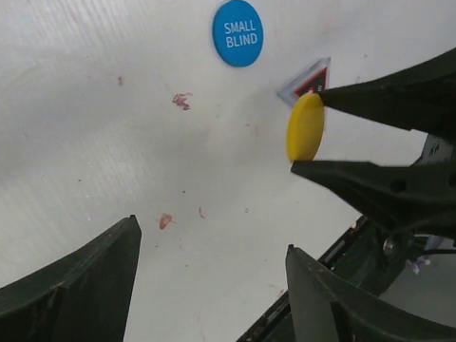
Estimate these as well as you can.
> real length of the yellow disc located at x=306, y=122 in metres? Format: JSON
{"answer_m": 0.043}
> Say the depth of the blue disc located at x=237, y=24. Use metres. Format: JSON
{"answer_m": 0.294}
